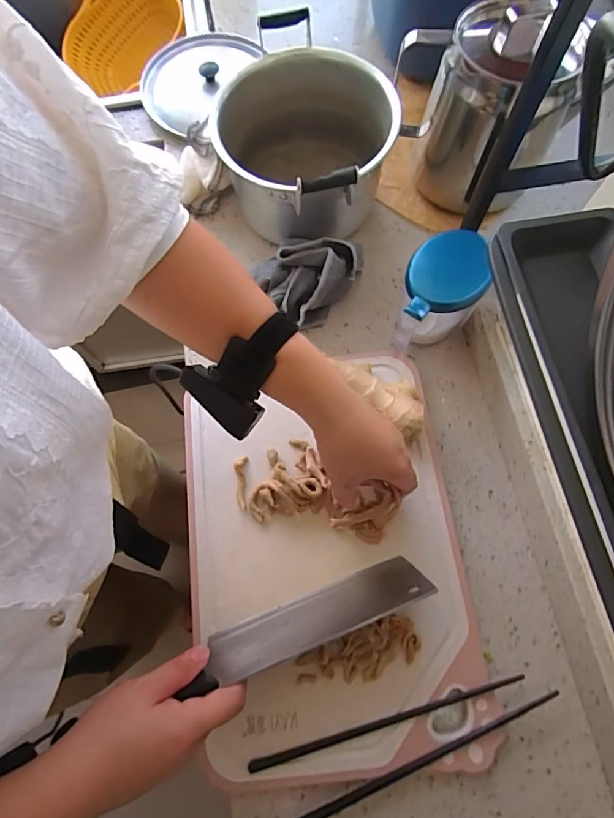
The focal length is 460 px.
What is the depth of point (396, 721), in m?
0.38
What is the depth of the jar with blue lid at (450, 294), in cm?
47.3
